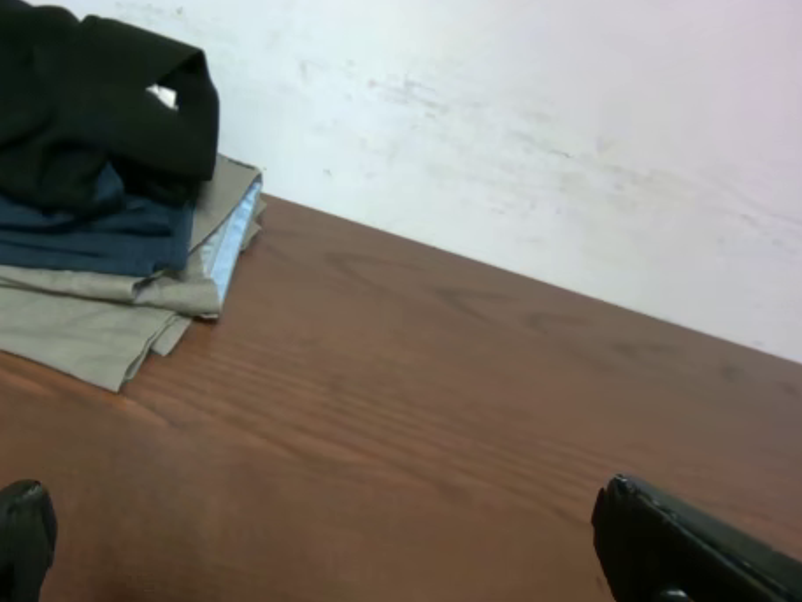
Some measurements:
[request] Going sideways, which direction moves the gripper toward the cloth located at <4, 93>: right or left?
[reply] left
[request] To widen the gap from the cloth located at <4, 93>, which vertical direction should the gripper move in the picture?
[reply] down
